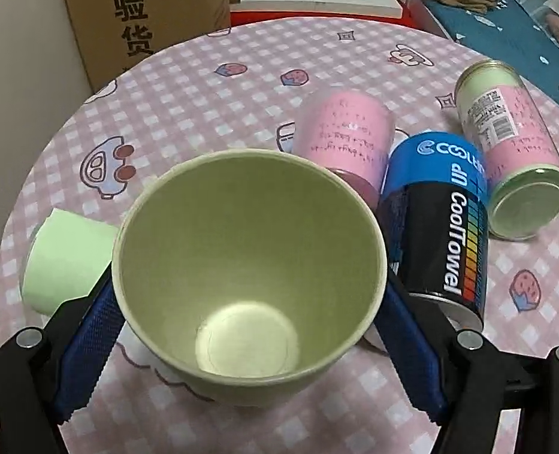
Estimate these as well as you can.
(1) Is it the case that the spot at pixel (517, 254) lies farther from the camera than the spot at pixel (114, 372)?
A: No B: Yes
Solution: B
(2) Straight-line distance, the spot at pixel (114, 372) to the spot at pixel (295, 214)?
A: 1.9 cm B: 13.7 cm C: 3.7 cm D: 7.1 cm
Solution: B
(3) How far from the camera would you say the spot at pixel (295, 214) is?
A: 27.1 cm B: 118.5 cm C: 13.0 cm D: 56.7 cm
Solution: C
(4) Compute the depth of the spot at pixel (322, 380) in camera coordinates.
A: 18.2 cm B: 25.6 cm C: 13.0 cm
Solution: A
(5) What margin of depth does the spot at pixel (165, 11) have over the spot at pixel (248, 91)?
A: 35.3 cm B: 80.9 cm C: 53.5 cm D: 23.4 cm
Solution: C
